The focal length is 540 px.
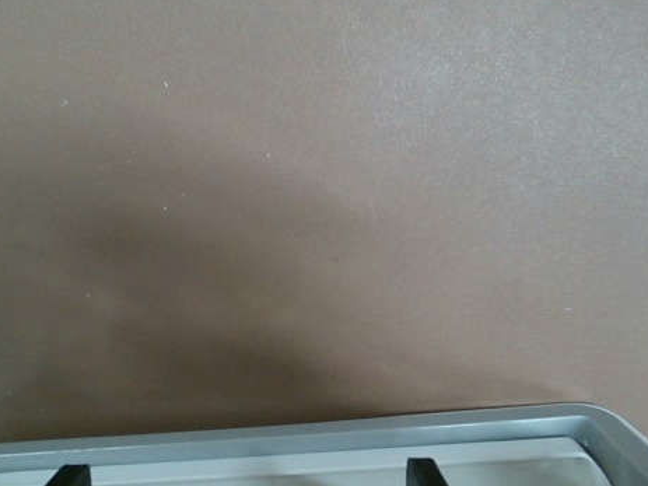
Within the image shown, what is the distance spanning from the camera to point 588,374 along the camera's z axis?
0.223 metres

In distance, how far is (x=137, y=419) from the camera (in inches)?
9.06

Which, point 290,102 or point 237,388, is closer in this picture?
point 290,102

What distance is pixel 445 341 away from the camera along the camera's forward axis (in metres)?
0.220

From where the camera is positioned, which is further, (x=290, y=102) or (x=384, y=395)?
(x=384, y=395)

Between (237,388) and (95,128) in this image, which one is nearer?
(95,128)

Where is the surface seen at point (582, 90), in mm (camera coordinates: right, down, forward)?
(90, -53, 198)

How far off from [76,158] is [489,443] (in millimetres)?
194

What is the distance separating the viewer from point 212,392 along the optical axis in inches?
8.92

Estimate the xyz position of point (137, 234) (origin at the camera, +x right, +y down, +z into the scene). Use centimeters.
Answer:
(-7.4, -0.3, 21.1)

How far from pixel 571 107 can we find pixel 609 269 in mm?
63

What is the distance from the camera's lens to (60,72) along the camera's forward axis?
0.196 m

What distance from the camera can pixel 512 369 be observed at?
22.3 cm

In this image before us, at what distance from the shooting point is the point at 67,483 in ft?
0.426

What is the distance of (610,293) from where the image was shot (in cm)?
21.5

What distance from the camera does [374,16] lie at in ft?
0.633

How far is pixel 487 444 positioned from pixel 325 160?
12.5cm

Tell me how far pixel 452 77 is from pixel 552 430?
139mm

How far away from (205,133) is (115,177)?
0.129 feet

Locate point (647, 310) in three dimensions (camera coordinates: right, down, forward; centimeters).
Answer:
(12.5, 2.6, 21.7)
